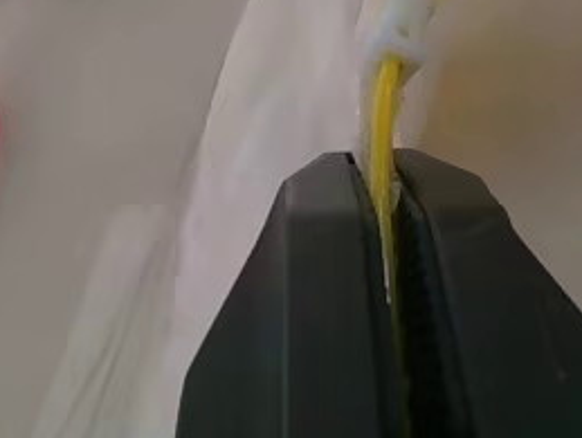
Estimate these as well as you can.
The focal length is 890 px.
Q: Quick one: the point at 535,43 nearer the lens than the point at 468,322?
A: No.
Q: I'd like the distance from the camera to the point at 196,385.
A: 6.7 centimetres or so.
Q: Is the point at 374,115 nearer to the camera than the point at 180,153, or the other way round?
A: The point at 374,115 is closer to the camera.
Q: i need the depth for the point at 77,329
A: 29.0 centimetres.
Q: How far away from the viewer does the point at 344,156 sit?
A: Its depth is about 9.3 centimetres.
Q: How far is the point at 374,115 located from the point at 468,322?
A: Straight line: 3.1 centimetres.
